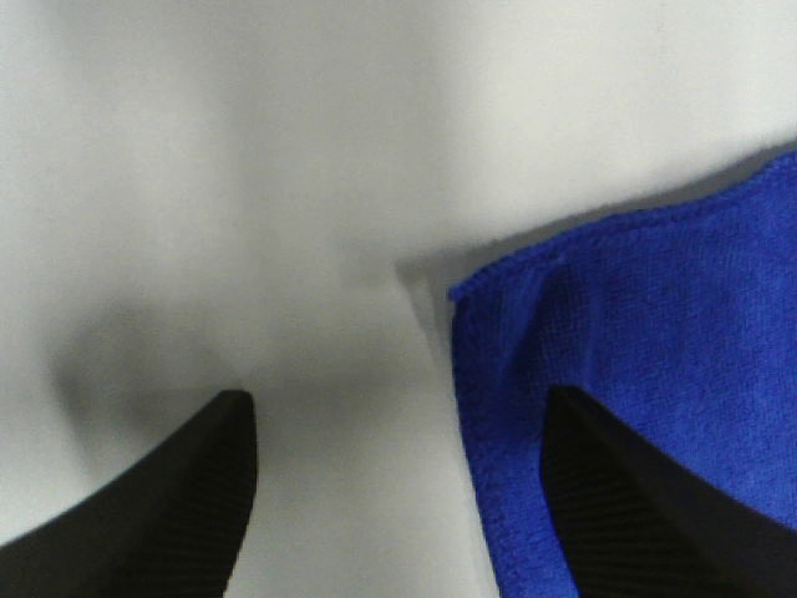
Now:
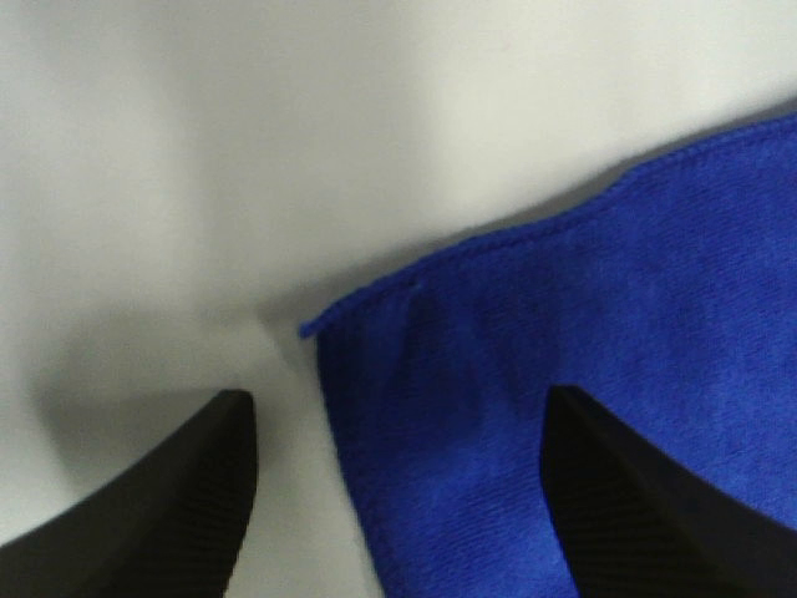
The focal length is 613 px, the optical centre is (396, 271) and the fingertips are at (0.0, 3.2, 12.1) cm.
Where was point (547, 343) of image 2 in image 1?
[672, 327]
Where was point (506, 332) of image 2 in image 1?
[634, 313]
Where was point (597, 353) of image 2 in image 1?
[718, 341]
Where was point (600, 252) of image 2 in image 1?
[736, 240]
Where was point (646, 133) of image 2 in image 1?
[791, 125]
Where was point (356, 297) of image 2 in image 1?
[501, 264]
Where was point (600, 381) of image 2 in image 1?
[718, 369]
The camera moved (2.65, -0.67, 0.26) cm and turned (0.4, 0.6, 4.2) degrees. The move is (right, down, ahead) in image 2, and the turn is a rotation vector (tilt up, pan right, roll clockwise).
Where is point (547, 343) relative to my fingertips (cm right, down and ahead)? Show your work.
Match in image 1: (672, 327)
Lens distortion: small
Corrected for the turn = (672, 327) rotated by (-0.4, -0.6, -4.2) degrees = (668, 311)
Parallax in x = 668 − 547 = 121 px
Pixels from centre = 668 − 396 = 272 px
Depth = (focal length × move right − pixels from centre × move ahead) ÷ parallax = (613 × 2.65 − 272 × 0.26) ÷ 121 = (1624.45 − 70.72) ÷ 121 = 1553.73 ÷ 121 = 12.8 cm
Right of the camera = (x − centre x) × depth ÷ focal length = (547 − 396) × 12.8 ÷ 613 = 3.2 cm
Down from the camera = (y − centre y) × depth ÷ focal length = (343 − 271) × 12.8 ÷ 613 = 1.5 cm
Offset = (right, down, depth) − fingertips = (3.2, 1.5, 12.8) − (0.0, 3.2, 12.1) = (3.2, -1.7, 0.7) cm
Would the fingertips close on that exact spot? maybe
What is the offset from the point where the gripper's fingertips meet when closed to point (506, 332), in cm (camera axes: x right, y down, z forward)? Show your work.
Match in image 1: (634, 313)
Lens distortion: small
Corrected for the turn = (634, 313) rotated by (-0.4, -0.6, -4.2) degrees = (629, 300)
Parallax in x = 629 − 506 = 123 px
Pixels from centre = 629 − 396 = 233 px
Depth = (focal length × move right − pixels from centre × move ahead) ÷ parallax = (613 × 2.65 − 233 × 0.26) ÷ 123 = (1624.45 − 60.58) ÷ 123 = 1563.87 ÷ 123 = 12.7 cm
Right of the camera = (x − centre x) × depth ÷ focal length = (506 − 396) × 12.7 ÷ 613 = 2.3 cm
Down from the camera = (y − centre y) × depth ÷ focal length = (332 − 271) × 12.7 ÷ 613 = 1.3 cm
Offset = (right, down, depth) − fingertips = (2.3, 1.3, 12.7) − (0.0, 3.2, 12.1) = (2.3, -1.9, 0.6) cm
Would the fingertips close on that exact spot? maybe
